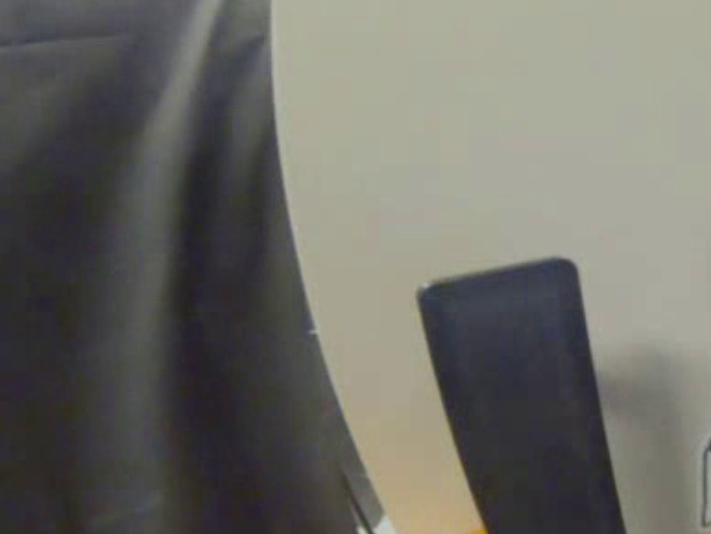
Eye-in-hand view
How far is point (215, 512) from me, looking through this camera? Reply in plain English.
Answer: I'd estimate 87.1 centimetres.
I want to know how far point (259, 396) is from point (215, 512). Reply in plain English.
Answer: Looks like 22.3 centimetres.
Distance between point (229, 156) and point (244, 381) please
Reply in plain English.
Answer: Estimated: 37.2 centimetres.
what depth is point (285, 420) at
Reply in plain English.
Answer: Roughly 96.8 centimetres from the viewpoint.
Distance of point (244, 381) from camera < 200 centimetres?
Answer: yes
